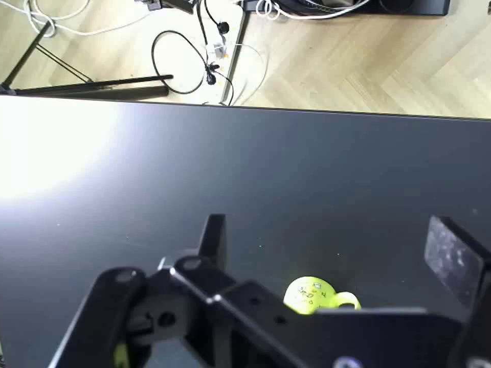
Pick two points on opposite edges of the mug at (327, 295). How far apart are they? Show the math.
True size ≈ 10.4 cm
Endpoints: (284, 295), (355, 295)
Apparent size = 355 − 284 = 71 px
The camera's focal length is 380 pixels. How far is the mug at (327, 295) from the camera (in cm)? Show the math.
Distance = focal length × true size ÷ apparent size = 380 × 10.4 ÷ 71 = 55.7 cm
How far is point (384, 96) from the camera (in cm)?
124.6
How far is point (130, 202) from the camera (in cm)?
62.9
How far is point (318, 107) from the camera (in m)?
1.310
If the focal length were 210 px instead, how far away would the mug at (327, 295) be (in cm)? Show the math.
Distance = focal length × true size ÷ apparent size = 210 × 10.4 ÷ 71 = 30.8 cm
